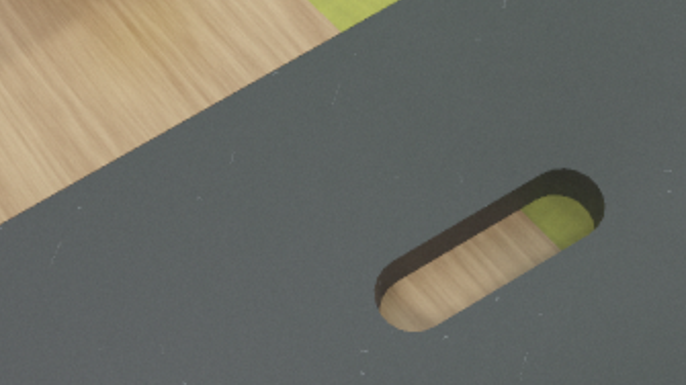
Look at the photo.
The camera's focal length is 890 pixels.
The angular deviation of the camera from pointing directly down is 23 deg.
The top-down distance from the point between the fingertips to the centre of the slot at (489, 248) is 5 cm.
